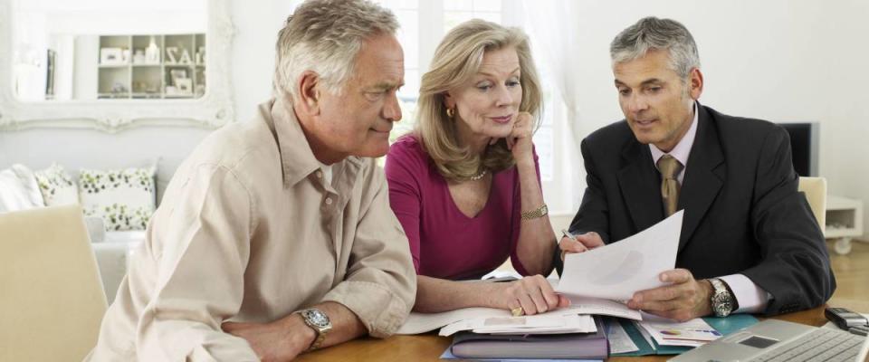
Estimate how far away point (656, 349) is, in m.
1.36
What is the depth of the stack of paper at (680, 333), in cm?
131.1
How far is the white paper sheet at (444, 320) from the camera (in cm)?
142.2
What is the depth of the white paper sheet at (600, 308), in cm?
137.9
